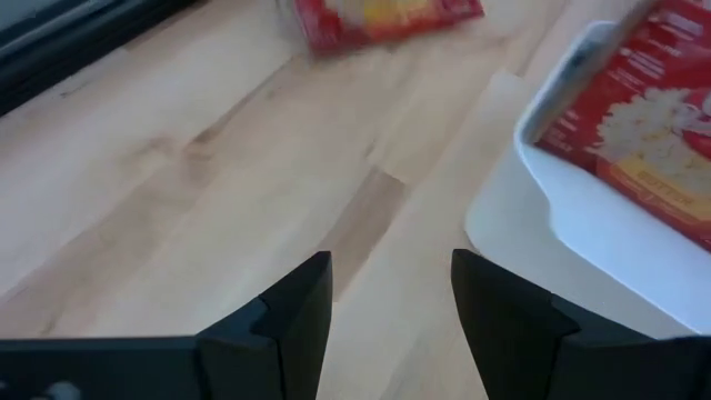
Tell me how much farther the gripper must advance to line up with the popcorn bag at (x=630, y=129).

139 millimetres or so.

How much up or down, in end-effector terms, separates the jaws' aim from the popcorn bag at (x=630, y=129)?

Approximately 21 millimetres up.

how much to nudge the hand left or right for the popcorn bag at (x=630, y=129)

Looks like 167 millimetres to the right.

